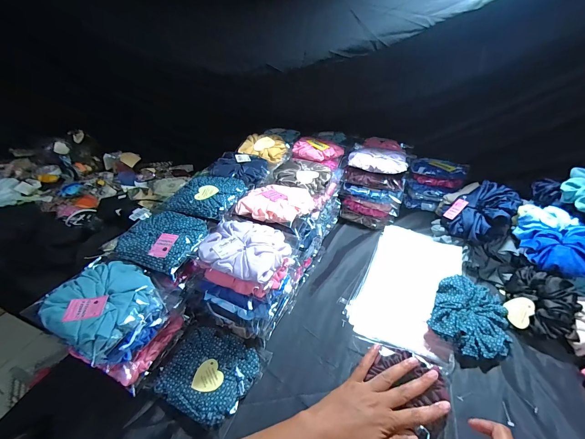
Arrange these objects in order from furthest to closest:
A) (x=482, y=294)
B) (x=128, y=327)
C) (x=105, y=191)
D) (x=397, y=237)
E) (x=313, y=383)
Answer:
(x=105, y=191), (x=397, y=237), (x=482, y=294), (x=313, y=383), (x=128, y=327)

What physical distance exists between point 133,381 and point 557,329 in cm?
61.8

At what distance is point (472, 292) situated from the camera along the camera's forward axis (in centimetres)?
47.1

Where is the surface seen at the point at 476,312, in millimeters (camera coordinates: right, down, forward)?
(295, 149, 451)

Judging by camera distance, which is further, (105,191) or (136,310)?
(105,191)

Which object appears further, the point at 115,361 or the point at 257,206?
the point at 257,206

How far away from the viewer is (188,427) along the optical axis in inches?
14.58

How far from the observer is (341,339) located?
467 millimetres

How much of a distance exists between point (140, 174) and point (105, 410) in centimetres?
83.8

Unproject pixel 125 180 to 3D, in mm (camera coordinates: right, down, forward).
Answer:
(-577, -136, 971)

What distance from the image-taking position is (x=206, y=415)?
0.369 metres

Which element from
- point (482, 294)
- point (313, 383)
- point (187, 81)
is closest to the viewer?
point (313, 383)

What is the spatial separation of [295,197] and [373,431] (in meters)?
0.346

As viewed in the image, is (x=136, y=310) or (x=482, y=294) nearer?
(x=136, y=310)

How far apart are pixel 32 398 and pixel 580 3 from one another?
1113 mm

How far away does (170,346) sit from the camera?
1.459ft

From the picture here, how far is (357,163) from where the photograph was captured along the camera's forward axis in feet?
2.035

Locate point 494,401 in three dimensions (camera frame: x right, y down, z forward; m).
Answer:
(0.276, 0.249, 0.385)

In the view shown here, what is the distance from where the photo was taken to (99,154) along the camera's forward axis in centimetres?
122.2

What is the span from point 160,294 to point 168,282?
2.3 centimetres

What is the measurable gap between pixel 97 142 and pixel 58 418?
1.147 m

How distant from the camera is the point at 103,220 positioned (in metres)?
0.784

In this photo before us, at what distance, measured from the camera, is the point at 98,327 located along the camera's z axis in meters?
0.334
